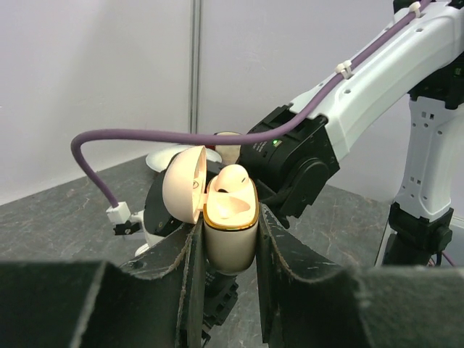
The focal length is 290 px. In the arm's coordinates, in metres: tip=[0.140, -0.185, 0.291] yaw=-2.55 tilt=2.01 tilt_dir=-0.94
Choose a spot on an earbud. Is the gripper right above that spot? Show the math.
Earbud: pixel (233, 179)
Where the gripper would land: (233, 210)
Offset right in the image ≈ -0.002 m
Offset up in the image ≈ -0.013 m, ignoring height (the point only appears above the landing spot because of the viewpoint)
Image right, in the arm's axes = (cos(yaw), sin(yaw)) = (cos(-2.55), sin(-2.55)) = (-0.830, -0.558)
Image up, in the arm's axes = (-sin(yaw), cos(yaw)) = (0.558, -0.830)
Move = offset right * image right + offset up * image up = -0.002 * (-0.830, -0.558) + (-0.013) * (0.558, -0.830) = (-0.006, 0.012) m
Goal = tip + move = (0.140, -0.185) + (-0.006, 0.012) = (0.134, -0.173) m
Length of the move = sqrt((-0.006)^2 + 0.012^2) = 0.013 m
Lined up (within 0.02 m)? 0.013 < 0.02, so yes
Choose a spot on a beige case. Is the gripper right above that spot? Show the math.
Beige case: pixel (229, 213)
Where the gripper would land: (233, 210)
Offset right in the image ≈ -0.003 m
Offset up in the image ≈ -0.032 m
Image right, in the arm's axes = (cos(yaw), sin(yaw)) = (cos(-2.55), sin(-2.55)) = (-0.830, -0.558)
Image up, in the arm's axes = (-sin(yaw), cos(yaw)) = (0.558, -0.830)
Move = offset right * image right + offset up * image up = -0.003 * (-0.830, -0.558) + (-0.032) * (0.558, -0.830) = (-0.015, 0.028) m
Goal = tip + move = (0.140, -0.185) + (-0.015, 0.028) = (0.125, -0.157) m
Length of the move = sqrt((-0.015)^2 + 0.028^2) = 0.032 m
Lined up (within 0.02 m)? 0.032 >= 0.02, so no
